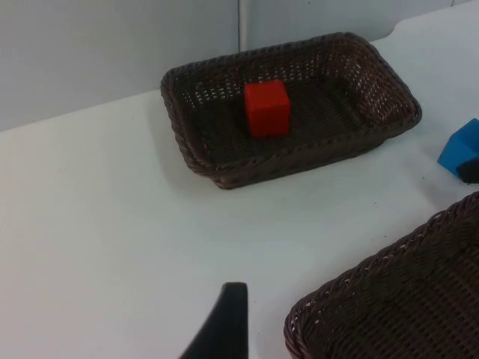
**Question:** Would you say the red cube at <267, 108> is wider than 3 cm?
**Answer:** Yes

**Question:** From this vantage point, how far off is the blue cube at <457, 146> in cm?
**Answer:** 55.8

